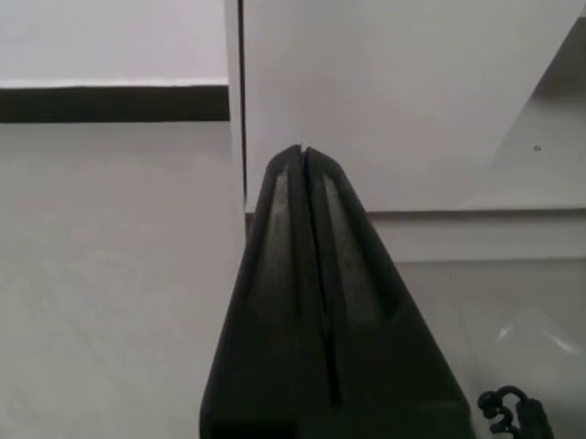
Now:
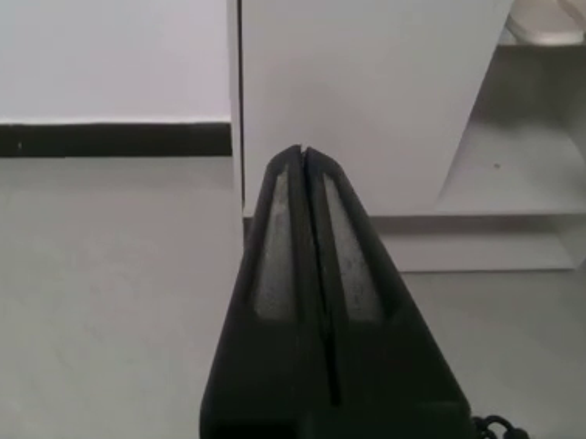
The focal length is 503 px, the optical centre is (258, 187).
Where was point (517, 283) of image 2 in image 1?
[546, 274]
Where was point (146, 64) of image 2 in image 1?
[131, 19]
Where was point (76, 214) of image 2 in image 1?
[59, 192]
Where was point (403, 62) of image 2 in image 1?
[448, 48]
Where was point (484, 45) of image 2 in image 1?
[554, 28]
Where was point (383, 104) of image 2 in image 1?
[418, 96]
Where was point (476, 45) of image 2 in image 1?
[544, 28]
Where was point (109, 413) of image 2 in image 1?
[99, 425]
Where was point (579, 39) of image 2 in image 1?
out of view
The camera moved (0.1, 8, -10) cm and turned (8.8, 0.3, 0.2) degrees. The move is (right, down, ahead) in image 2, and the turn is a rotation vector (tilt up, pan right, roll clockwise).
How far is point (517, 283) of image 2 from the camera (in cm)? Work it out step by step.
In image 1: (546, 274)
Lens distortion: small
Corrected for the turn = (546, 274) rotated by (-8.8, -0.3, -0.2) degrees = (554, 355)
Disparity in y = 355 - 283 = 72 px
Pixels from centre = 355 - 187 = 168 px
Depth = (focal length * move down - pixels from centre * move ahead) / disparity = (503 * 8 - 168 * (-10)) / 72 = (4024 - (-1680)) / 72 = 5704 / 72 = 79.2 cm
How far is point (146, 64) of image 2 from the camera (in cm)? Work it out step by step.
In image 1: (131, 19)
Lens distortion: small
Corrected for the turn = (131, 19) rotated by (-8.8, -0.3, -0.2) degrees = (133, 102)
Disparity in y = 102 - 64 = 38 px
Pixels from centre = 102 - 187 = -85 px
Depth = (focal length * move down - pixels from centre * move ahead) / disparity = (503 * 8 - (-85) * (-10)) / 38 = (4024 - 850) / 38 = 3174 / 38 = 83.5 cm
